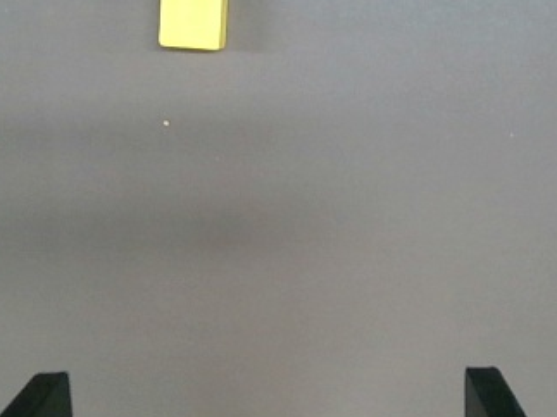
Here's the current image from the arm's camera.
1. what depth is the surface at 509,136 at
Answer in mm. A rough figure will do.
588 millimeters.
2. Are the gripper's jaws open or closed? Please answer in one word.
Open
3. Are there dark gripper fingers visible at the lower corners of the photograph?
Yes, there are.
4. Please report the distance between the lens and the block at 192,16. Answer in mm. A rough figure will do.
533 millimeters.
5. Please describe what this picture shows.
The picture shows a mostly bare grey surface with a yellow block partly in view at the top edge and two black gripper fingertips at the bottom corners.
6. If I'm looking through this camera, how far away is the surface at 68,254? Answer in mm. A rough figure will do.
652 millimeters.
